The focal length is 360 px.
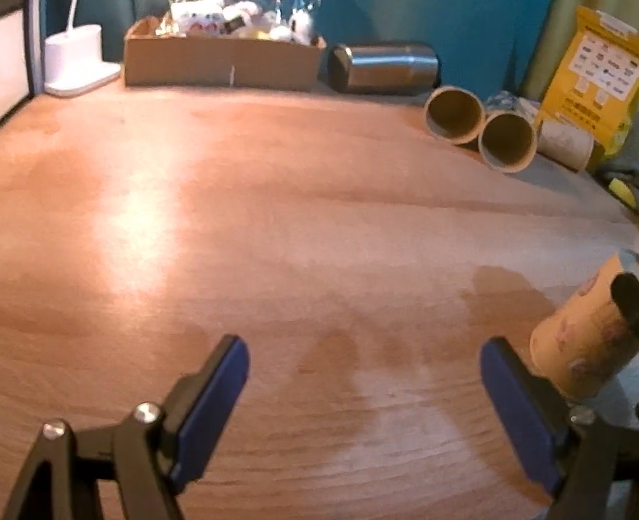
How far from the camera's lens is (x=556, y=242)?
295 millimetres

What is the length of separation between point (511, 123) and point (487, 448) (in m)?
0.365

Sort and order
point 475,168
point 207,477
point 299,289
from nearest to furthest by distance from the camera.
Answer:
point 207,477 < point 299,289 < point 475,168

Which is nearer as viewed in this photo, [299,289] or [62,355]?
[62,355]

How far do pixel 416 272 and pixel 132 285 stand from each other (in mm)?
179

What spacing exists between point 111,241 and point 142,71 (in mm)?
286

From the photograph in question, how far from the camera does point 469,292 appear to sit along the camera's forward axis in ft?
0.752

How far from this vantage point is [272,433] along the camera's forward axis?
0.480 ft

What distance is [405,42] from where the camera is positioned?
458 millimetres

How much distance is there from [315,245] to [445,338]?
3.98 inches

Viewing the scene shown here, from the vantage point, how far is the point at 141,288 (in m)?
0.186

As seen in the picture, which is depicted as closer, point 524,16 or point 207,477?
point 207,477

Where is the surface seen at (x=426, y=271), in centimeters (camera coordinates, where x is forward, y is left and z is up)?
(23.7, -7.3, -0.8)

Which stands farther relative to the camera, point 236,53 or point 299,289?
point 236,53

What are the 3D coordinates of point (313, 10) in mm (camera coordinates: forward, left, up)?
(445, 20, 370)

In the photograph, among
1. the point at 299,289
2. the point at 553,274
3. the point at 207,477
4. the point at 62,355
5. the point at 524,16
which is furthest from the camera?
the point at 524,16

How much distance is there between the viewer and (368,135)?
371mm

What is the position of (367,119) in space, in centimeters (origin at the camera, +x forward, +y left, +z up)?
(40.4, -5.4, 16.8)

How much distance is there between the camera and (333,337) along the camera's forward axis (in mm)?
188

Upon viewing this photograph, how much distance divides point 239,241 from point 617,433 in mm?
216

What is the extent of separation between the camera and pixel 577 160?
16.36 inches

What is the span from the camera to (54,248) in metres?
0.189

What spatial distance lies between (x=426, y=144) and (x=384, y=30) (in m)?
0.267
